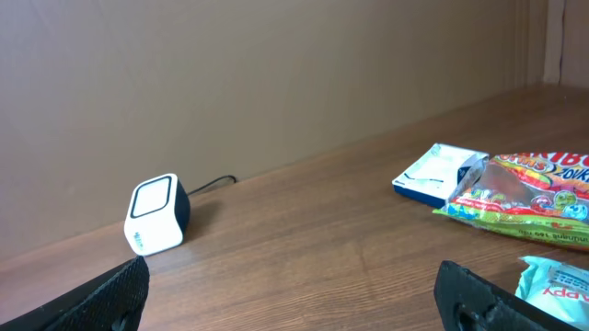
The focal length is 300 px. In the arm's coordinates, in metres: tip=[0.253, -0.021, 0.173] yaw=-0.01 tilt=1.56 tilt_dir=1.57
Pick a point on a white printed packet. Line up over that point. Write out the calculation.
White printed packet: at (553, 288)
Spot straight below the gripper: below the image
Offset right in the image ≈ 0.145 m
Offset up in the image ≈ 0.080 m
Image right, in the arm's axes = (cos(yaw), sin(yaw)) = (cos(-0.01), sin(-0.01)) = (1.000, -0.010)
Image up, in the arm's axes = (-sin(yaw), cos(yaw)) = (0.010, 1.000)
Move = offset right · image right + offset up · image up = 0.145 · (1.000, -0.010) + 0.080 · (0.010, 1.000) = (0.146, 0.079) m
New position = tip + move = (0.253, -0.021) + (0.146, 0.079) = (0.399, 0.058) m
Distance to move = √(0.146² + 0.079²) = 0.166 m
Lined up before moving (within 0.02 m)? 0.166 ≥ 0.02, so no
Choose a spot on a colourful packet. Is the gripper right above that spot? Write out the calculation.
Colourful packet: at (526, 200)
Spot straight below the gripper: below the image
Offset right in the image ≈ 0.210 m
Offset up in the image ≈ 0.203 m
Image right, in the arm's axes = (cos(yaw), sin(yaw)) = (cos(-0.01), sin(-0.01)) = (1.000, -0.010)
Image up, in the arm's axes = (-sin(yaw), cos(yaw)) = (0.010, 1.000)
Move = offset right · image right + offset up · image up = 0.210 · (1.000, -0.010) + 0.203 · (0.010, 1.000) = (0.212, 0.201) m
New position = tip + move = (0.253, -0.021) + (0.212, 0.201) = (0.465, 0.180) m
Distance to move = √(0.212² + 0.201²) = 0.292 m
Lined up (within 0.02 m)? 0.292 ≥ 0.02, so no
